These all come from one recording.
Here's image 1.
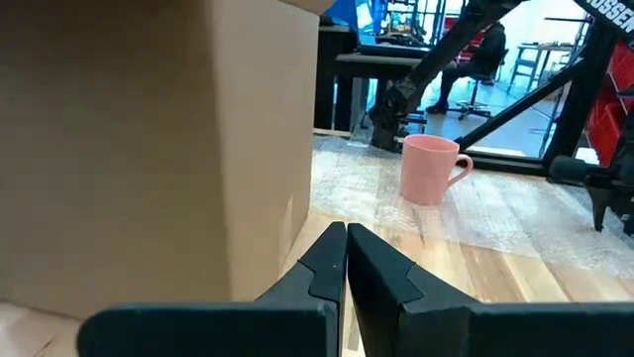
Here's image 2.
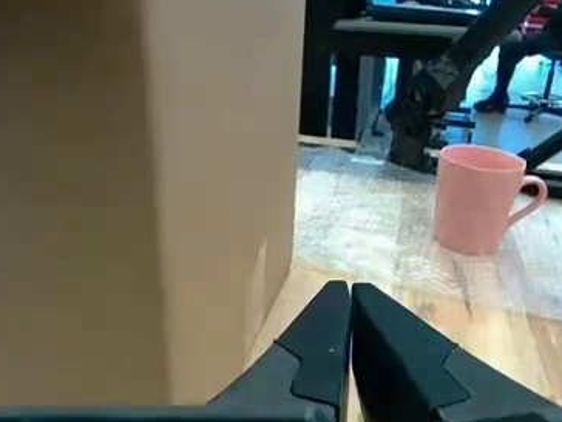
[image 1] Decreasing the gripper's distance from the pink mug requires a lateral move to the right.
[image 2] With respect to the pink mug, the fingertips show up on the left side of the frame.
